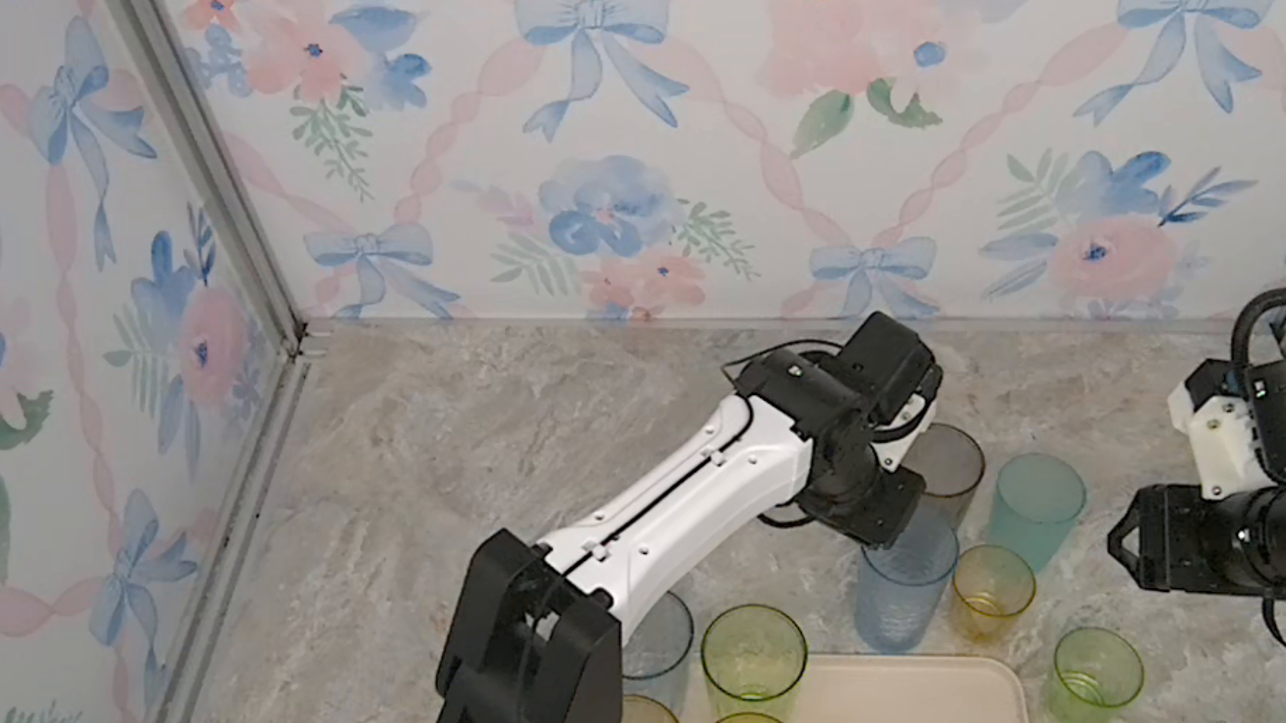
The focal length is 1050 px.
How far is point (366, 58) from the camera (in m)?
1.023
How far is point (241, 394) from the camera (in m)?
1.194
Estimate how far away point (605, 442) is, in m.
1.141
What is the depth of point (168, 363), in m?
1.034
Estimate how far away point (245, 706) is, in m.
0.940
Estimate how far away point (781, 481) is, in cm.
64.8
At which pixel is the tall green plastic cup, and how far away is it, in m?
(763, 649), 0.808 m
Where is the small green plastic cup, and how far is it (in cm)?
(1095, 673), 95.1 cm
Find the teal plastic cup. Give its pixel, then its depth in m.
(1039, 495), 0.970 m
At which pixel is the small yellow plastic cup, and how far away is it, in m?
(992, 584), 1.002 m
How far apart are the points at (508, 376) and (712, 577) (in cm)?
35.7
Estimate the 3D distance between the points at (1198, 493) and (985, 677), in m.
0.361
